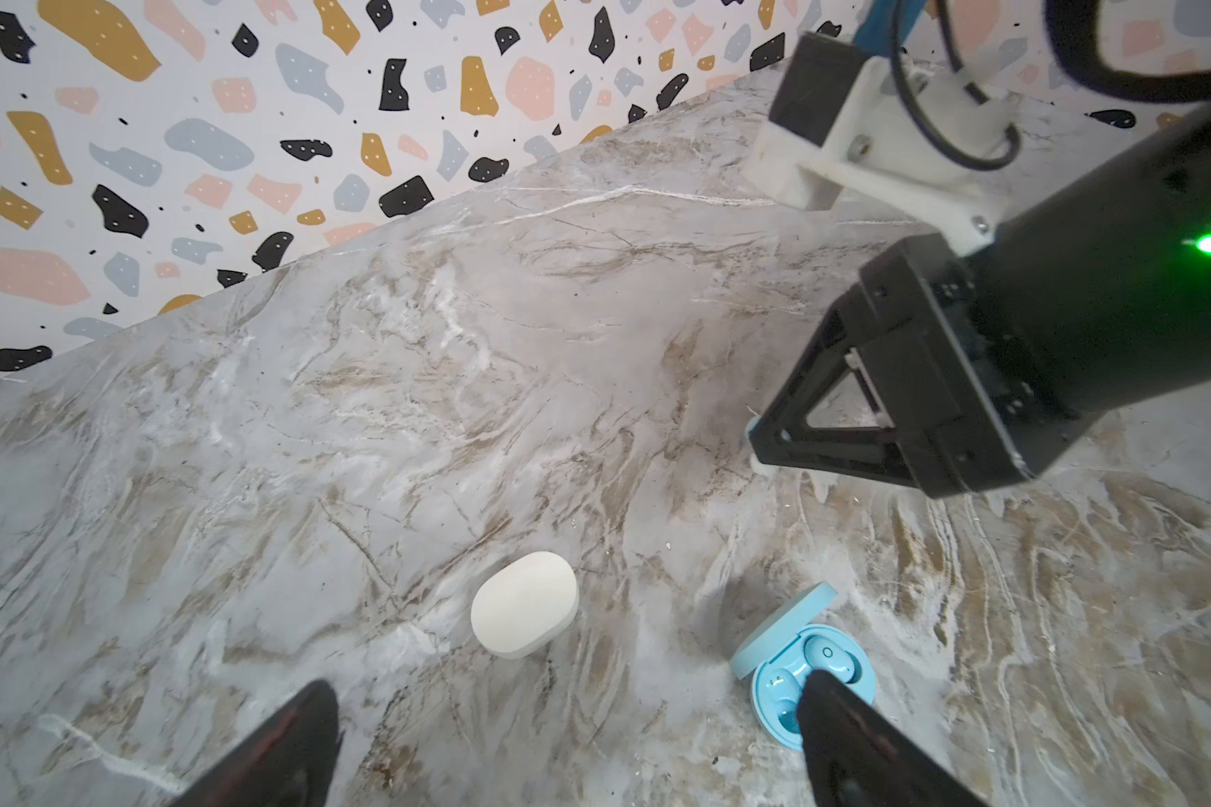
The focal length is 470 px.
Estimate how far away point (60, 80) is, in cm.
35.0
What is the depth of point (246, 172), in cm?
44.1
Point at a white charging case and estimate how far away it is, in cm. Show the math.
Position in the image: (526, 604)
Endpoints: (476, 637), (573, 572)
Apparent span = √((573 - 476)² + (637 - 572)²) = 117 px
Physical span ≈ 5.8 cm
Distance = focal length × physical span / apparent span = 470 × 5.8 / 117 = 23.3 cm
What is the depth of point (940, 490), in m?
0.13
